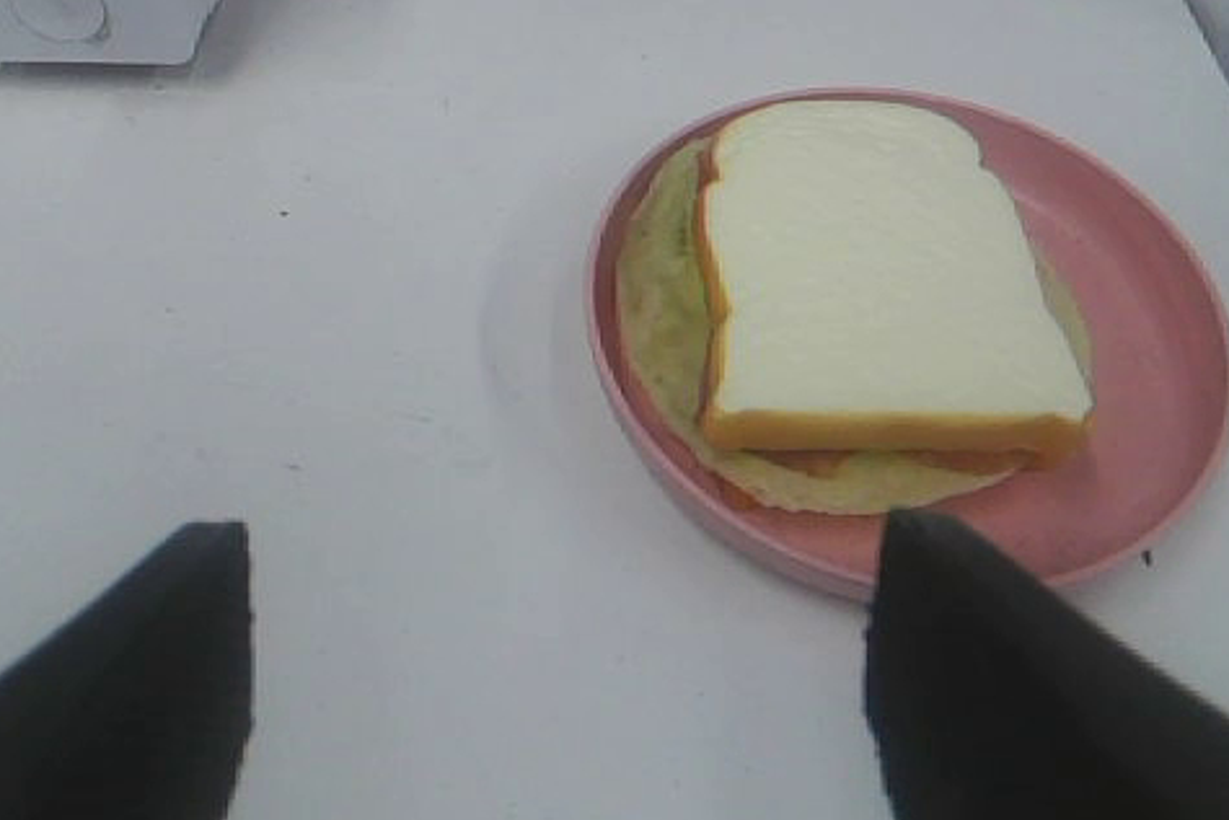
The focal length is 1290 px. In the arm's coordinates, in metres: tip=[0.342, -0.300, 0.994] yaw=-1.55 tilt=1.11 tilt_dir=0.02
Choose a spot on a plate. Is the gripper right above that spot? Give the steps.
Plate: at (1142, 311)
Spot straight below the gripper: below the image
Error right in the image ≈ 0.207 m
Error up in the image ≈ 0.234 m
Image right, in the arm's axes = (cos(yaw), sin(yaw)) = (cos(-1.55), sin(-1.55)) = (0.021, -1.000)
Image up, in the arm's axes = (-sin(yaw), cos(yaw)) = (1.000, 0.021)
Move = error right × image right + error up × image up = 0.207 × (0.021, -1.000) + 0.234 × (1.000, 0.021) = (0.238, -0.202) m
Goal = tip + move = (0.342, -0.300) + (0.238, -0.202) = (0.580, -0.502) m
Distance to move = √(0.238² + (-0.202)²) = 0.312 m
Lined up (within 0.02 m)? 0.312 ≥ 0.02, so no
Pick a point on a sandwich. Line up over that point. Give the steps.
Sandwich: at (883, 285)
Spot straight below the gripper: below the image
Error right in the image ≈ 0.106 m
Error up in the image ≈ 0.211 m
Image right, in the arm's axes = (cos(yaw), sin(yaw)) = (cos(-1.55), sin(-1.55)) = (0.021, -1.000)
Image up, in the arm's axes = (-sin(yaw), cos(yaw)) = (1.000, 0.021)
Move = error right × image right + error up × image up = 0.106 × (0.021, -1.000) + 0.211 × (1.000, 0.021) = (0.213, -0.102) m
Goal = tip + move = (0.342, -0.300) + (0.213, -0.102) = (0.555, -0.402) m
Distance to move = √(0.213² + (-0.102)²) = 0.236 m
Lined up already (within 0.02 m)? 0.236 ≥ 0.02, so no
